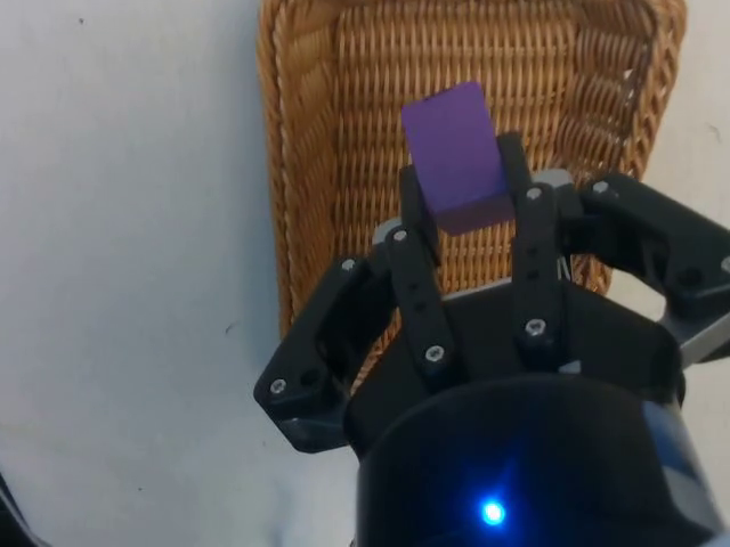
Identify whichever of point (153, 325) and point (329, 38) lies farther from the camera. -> point (153, 325)
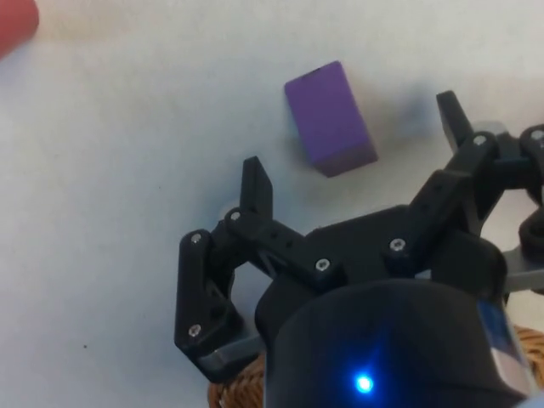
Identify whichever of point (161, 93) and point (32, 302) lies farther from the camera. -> point (32, 302)
